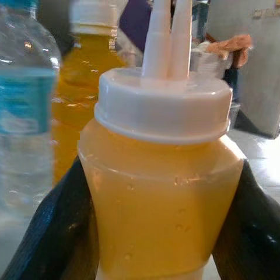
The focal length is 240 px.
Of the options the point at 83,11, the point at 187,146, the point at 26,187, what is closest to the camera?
the point at 187,146

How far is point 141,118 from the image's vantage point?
0.057 meters

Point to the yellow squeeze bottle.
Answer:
(162, 193)

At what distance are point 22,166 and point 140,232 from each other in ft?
0.619

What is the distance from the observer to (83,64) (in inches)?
6.15

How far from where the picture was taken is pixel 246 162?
0.068 m

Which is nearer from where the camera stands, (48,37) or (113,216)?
(113,216)

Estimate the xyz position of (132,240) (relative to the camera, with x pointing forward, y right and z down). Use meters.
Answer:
(0.064, -0.002, 0.027)

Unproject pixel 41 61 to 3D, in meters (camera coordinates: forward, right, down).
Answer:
(0.186, -0.079, -0.063)

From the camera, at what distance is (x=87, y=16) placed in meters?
0.147

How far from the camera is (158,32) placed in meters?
0.060

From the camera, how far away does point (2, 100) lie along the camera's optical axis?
0.188 metres

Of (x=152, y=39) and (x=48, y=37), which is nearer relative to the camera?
(x=152, y=39)

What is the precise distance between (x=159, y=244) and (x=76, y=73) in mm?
127

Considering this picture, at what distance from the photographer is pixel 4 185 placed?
0.761ft

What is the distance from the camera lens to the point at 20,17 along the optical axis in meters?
0.179
